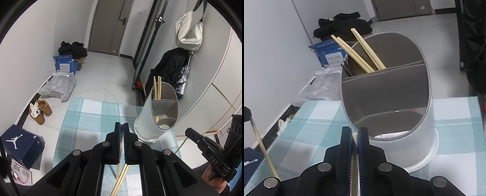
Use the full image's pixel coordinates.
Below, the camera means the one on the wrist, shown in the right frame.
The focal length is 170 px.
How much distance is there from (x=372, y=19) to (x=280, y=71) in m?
1.855

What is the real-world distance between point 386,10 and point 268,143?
232.9 centimetres

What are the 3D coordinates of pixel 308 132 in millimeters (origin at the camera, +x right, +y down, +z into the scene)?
(-131, 82, 388)

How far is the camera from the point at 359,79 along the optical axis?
0.224m

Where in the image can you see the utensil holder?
(393, 89)

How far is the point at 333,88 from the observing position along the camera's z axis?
1091mm

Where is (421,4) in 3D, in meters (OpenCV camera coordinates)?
(0.815, -1.300, 2.109)

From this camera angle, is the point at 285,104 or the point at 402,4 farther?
the point at 402,4

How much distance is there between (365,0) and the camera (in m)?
2.314

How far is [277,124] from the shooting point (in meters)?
1.094

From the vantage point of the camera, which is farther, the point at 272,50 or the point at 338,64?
the point at 338,64

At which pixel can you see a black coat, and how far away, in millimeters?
[483, 27], 358 millimeters

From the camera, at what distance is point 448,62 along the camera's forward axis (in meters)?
1.170

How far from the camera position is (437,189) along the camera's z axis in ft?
0.225

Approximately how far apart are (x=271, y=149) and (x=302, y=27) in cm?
118.7

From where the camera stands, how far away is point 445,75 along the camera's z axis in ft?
3.510

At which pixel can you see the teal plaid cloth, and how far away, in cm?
(458, 117), 29.3 cm

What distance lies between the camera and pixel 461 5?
772 millimetres

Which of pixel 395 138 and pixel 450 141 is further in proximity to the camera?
pixel 450 141

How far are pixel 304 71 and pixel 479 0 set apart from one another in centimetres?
127.1
